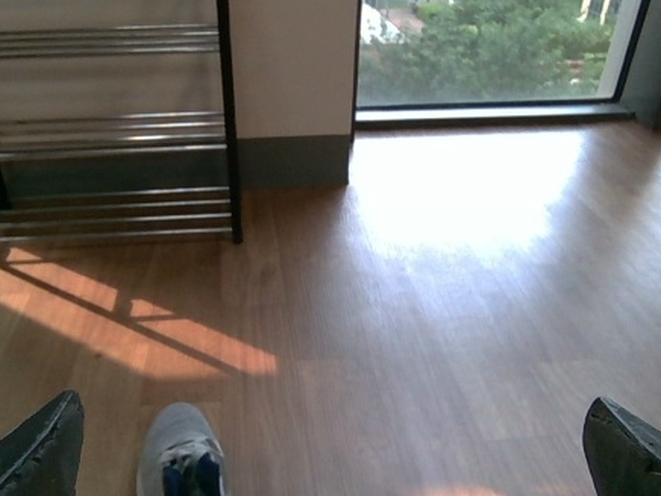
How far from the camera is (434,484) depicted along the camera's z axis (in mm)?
692

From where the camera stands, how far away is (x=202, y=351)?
2.830ft

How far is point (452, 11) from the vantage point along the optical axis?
5.293 feet

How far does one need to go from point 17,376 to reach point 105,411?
0.150 m

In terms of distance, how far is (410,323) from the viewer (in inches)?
37.10

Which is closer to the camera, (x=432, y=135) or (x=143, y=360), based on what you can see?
(x=143, y=360)

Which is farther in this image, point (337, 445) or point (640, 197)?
point (640, 197)

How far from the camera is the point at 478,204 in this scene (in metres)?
1.307

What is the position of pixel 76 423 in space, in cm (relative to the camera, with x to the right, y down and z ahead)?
(-4.0, 2.8, 9.2)

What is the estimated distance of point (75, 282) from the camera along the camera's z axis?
3.266 feet

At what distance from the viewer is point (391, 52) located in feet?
5.373

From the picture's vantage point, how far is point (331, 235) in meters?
1.170

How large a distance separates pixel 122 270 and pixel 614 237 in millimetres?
929

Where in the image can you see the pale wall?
(285, 41)

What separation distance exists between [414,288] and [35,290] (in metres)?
0.635

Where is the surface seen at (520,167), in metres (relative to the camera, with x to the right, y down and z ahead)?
(0.449, -0.189, 1.479)

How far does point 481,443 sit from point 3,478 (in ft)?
2.437

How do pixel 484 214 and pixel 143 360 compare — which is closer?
pixel 143 360
